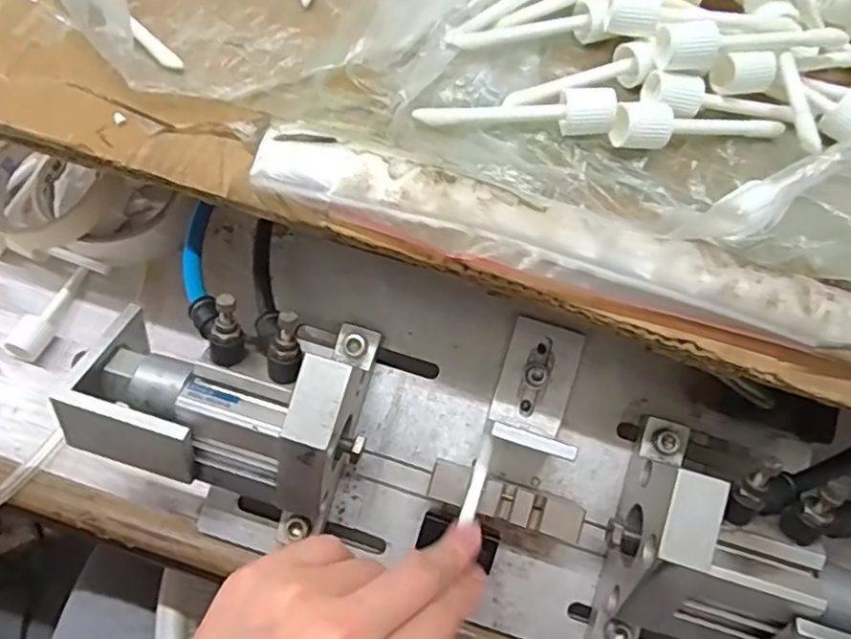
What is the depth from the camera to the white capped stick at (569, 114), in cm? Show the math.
Edge pixels: (413, 117), (617, 108)
Real span across the line of sight ≈ 8.5 cm
Apparent span = sqrt((617 - 413)^2 + (117 - 108)^2) = 204 px
Focal length ≈ 650 px
Distance from the camera = focal length * real span / apparent span = 650 * 8.5 / 204 = 27.1 cm
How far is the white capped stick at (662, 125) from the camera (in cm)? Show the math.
Edge pixels: (611, 125), (784, 126)
Real span across the line of sight ≈ 7.4 cm
Apparent span = sqrt((784 - 611)^2 + (126 - 125)^2) = 173 px
Distance from the camera = focal length * real span / apparent span = 650 * 7.4 / 173 = 27.8 cm
